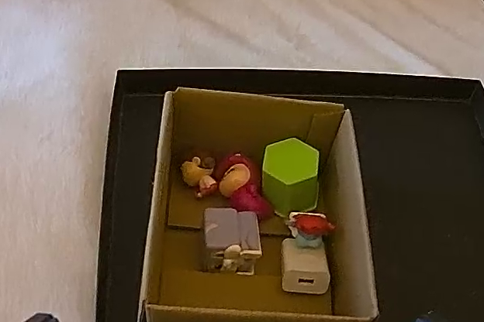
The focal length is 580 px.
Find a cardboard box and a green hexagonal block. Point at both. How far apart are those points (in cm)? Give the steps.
Cardboard box: at (199, 315), depth ≈ 35.6 cm
Green hexagonal block: at (290, 165), depth ≈ 48.1 cm
Gap across the image ≈ 11.9 cm
Depth gap = 48.1 − 35.6 = 12.5 cm
Total distance = √(gap across the image² + depth gap²) = √(11.9² + 12.5²) = 17.3 cm
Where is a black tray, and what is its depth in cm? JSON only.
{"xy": [458, 241], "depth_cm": 51.9}
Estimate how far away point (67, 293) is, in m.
0.450
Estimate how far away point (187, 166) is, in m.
0.499
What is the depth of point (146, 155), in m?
0.550
